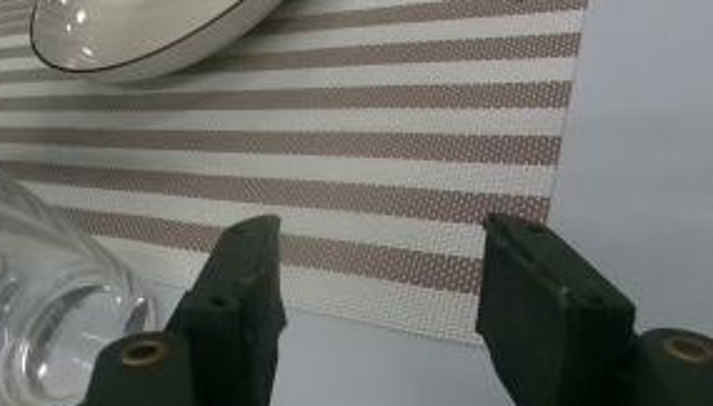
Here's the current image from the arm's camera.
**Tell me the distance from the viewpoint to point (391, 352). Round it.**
16 centimetres

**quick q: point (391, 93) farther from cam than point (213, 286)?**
yes

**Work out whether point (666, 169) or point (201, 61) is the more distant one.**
point (201, 61)

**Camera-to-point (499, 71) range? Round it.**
20 centimetres

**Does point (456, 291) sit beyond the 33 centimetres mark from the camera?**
no

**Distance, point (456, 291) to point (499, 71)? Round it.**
9 centimetres

